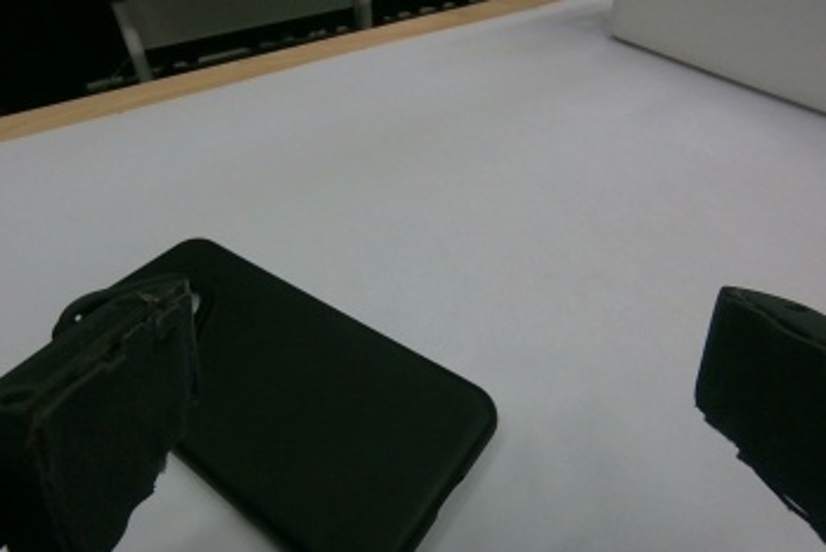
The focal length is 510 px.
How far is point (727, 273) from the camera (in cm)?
22.8
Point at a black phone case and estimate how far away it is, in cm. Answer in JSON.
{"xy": [339, 432], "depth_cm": 16.3}
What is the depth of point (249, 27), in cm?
159.0
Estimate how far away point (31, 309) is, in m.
0.214
